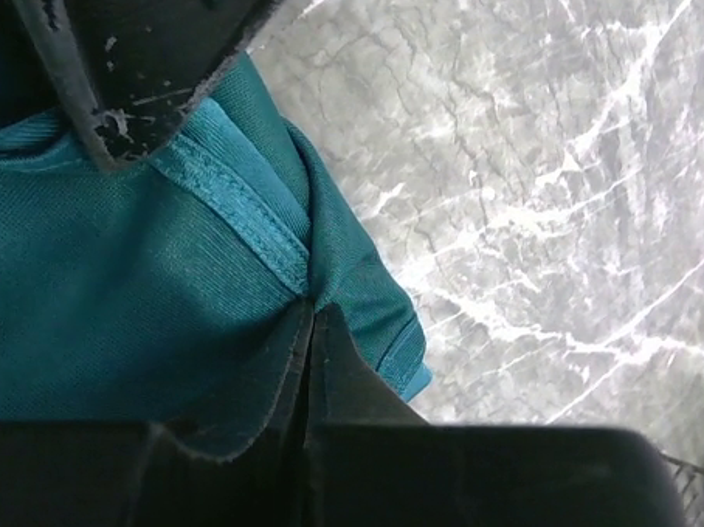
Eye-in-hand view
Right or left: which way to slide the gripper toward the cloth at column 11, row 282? left
